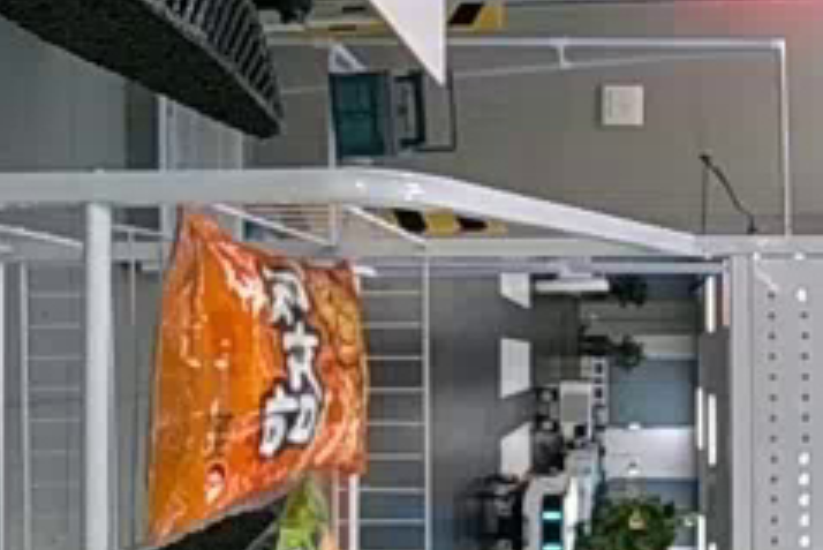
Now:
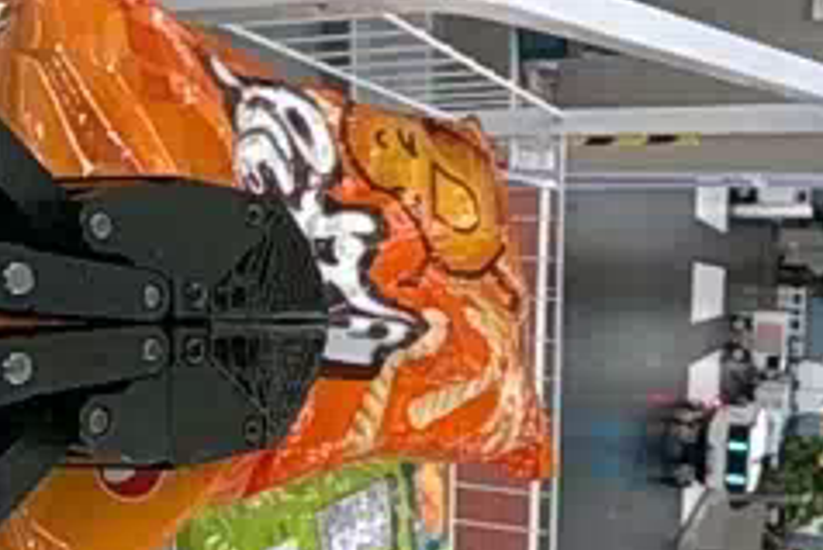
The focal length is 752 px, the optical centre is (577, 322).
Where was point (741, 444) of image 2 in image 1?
[555, 513]
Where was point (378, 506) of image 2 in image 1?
out of view
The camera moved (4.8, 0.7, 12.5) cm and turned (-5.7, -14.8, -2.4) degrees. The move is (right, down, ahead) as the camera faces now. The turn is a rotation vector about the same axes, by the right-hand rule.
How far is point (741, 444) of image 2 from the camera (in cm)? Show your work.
In image 1: (555, 513)
Lens distortion: small
Corrected for the turn = (555, 513) rotated by (5.7, 14.8, 2.4) degrees = (744, 441)
Shift in x = 744 − 741 = 3 px, too small to triangulate
Estimated depth ≈ 570.1 cm
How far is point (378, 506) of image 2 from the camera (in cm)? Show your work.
In image 1: out of view, so can't triangulate
Estimated depth ≈ 39.1 cm
